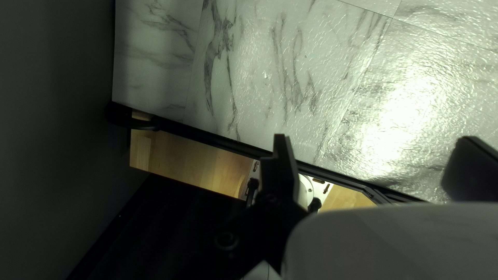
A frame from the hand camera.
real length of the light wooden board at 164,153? 11.2 in
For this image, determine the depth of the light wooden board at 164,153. 26.0 in
